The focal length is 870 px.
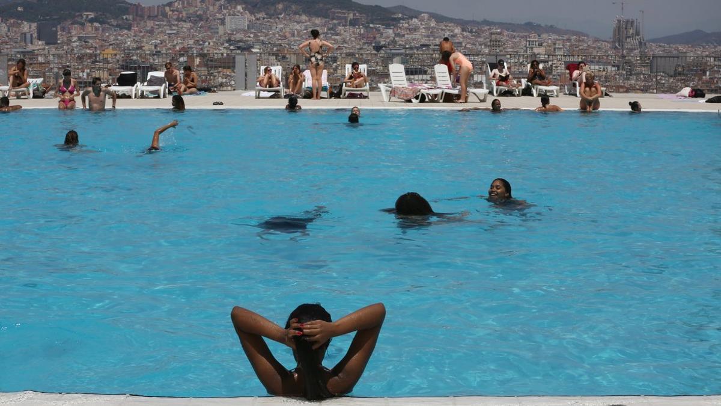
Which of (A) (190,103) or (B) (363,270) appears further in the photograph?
(A) (190,103)

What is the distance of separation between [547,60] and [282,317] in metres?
23.5

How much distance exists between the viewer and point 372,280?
6.76m

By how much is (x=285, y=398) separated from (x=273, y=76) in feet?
65.5

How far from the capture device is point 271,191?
10.6 meters

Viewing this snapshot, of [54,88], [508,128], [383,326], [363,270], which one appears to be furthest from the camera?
[54,88]

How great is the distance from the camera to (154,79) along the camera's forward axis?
917 inches

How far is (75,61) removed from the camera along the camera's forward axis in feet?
92.0

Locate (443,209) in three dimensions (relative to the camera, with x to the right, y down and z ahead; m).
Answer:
(0.92, 0.07, 9.69)

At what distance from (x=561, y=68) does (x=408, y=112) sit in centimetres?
1046

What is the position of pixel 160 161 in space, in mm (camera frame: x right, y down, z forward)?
(-2957, -614, 12914)

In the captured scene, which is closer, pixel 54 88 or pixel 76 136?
pixel 76 136

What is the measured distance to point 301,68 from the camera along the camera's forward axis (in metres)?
28.2

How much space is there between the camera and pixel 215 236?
826 centimetres

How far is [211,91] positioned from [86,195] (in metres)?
16.1

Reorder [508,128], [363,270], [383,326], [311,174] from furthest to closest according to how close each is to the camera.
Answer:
1. [508,128]
2. [311,174]
3. [363,270]
4. [383,326]

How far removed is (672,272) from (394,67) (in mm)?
15303

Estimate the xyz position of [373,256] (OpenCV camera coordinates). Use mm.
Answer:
(110, 456, 7441)

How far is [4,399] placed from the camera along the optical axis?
10.1 ft

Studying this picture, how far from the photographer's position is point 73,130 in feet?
51.7

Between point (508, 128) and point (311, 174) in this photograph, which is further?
point (508, 128)

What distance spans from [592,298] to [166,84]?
17959 mm

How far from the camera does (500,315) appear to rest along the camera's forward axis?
233 inches
